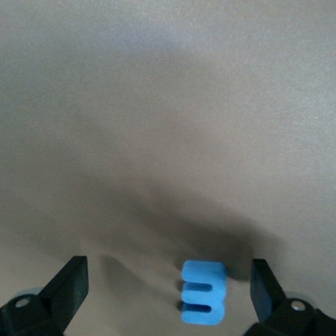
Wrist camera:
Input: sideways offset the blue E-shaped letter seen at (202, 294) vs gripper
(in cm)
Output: right: 1.8
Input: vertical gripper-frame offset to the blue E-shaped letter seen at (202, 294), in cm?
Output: down: 0.3
